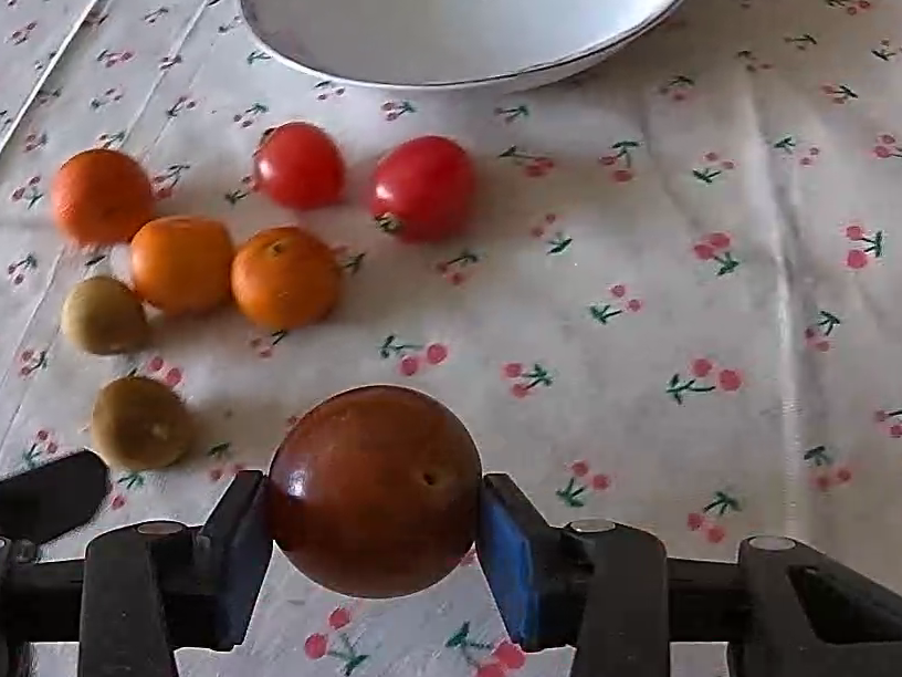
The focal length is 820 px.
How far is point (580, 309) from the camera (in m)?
0.224
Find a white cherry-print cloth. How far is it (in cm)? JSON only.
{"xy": [874, 233], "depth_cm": 21.0}
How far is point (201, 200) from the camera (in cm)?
28.6
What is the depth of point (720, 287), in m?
0.217
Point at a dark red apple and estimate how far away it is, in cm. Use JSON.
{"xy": [374, 490], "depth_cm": 12.9}
